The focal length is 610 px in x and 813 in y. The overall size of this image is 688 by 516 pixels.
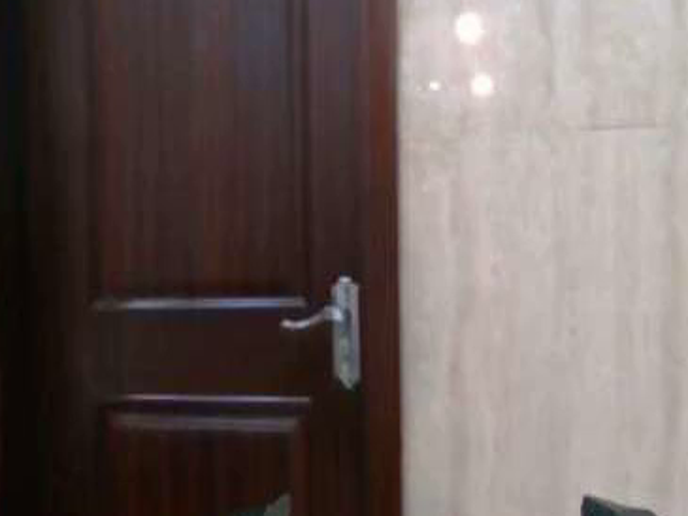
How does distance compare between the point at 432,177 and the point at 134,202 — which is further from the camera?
the point at 134,202

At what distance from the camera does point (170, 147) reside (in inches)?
46.49

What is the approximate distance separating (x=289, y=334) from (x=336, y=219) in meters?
0.179

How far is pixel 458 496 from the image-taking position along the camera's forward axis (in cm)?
94.7

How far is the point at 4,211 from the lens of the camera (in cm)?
119.8

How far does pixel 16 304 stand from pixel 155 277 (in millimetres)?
267

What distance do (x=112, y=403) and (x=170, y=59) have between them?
0.502 meters

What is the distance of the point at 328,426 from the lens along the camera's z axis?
1.104 meters

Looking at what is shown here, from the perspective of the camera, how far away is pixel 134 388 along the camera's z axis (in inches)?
47.30

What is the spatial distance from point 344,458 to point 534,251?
440 mm

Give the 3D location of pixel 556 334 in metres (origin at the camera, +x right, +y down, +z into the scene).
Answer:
(0.330, 0.088, 0.915)

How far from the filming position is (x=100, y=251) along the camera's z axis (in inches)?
47.94

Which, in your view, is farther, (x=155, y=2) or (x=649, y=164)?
(x=155, y=2)

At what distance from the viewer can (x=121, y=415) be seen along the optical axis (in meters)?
1.208

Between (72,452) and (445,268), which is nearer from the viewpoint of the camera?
(445,268)

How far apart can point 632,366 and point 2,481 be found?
3.666 feet

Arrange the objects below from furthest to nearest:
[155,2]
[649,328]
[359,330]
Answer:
[155,2], [359,330], [649,328]

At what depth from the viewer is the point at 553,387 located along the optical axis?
3.000 ft

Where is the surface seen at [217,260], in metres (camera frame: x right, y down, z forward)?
(-0.229, 0.005, 1.161)

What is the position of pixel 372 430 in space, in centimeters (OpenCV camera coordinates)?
(4.7, 20.7, 97.1)

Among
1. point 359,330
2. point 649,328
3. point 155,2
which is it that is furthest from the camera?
point 155,2

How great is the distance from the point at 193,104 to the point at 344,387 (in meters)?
0.477

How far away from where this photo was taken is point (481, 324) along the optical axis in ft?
3.090
